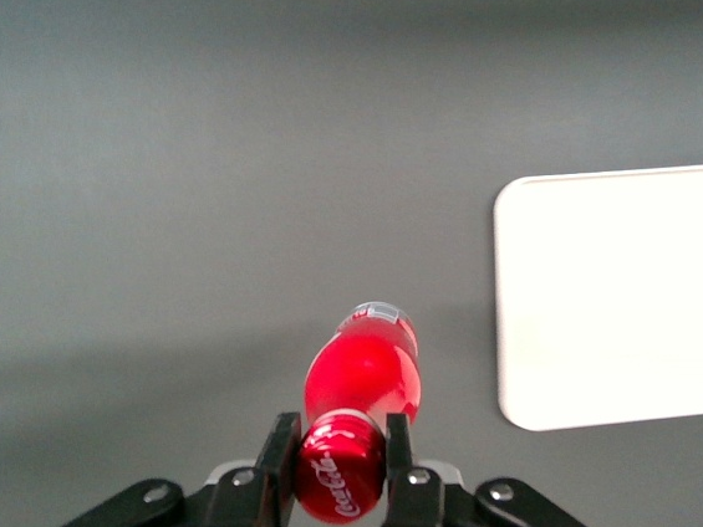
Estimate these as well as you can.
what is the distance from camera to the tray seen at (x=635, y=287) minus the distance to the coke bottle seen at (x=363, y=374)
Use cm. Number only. 32.6
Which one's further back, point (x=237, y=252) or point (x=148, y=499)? point (x=237, y=252)
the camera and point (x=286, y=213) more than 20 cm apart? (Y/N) Y
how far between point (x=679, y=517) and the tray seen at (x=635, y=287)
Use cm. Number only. 28.5
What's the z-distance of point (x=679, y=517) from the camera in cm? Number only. 53.4
